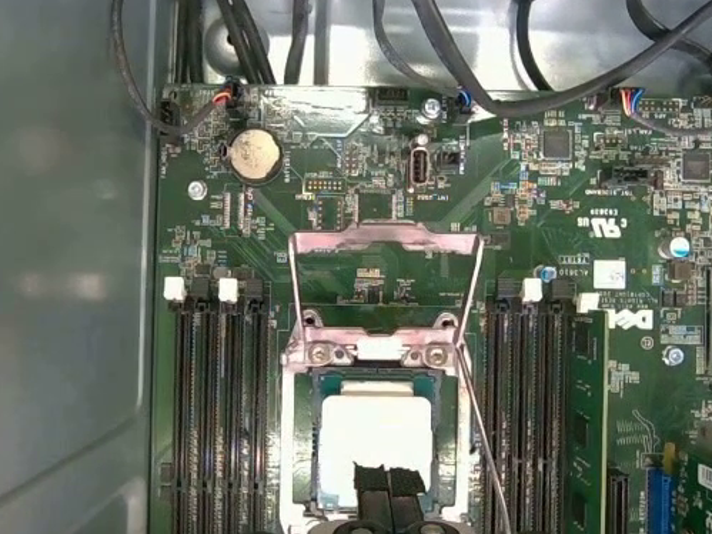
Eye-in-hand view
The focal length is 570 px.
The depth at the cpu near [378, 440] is 21.9 cm.
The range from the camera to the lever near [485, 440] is 22.6 cm.
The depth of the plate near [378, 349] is 22.3 cm.
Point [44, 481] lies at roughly 15.3 cm from the camera.
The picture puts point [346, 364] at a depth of 22.6 cm.
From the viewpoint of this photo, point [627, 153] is 23.4 cm away.
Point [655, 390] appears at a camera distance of 23.0 cm.
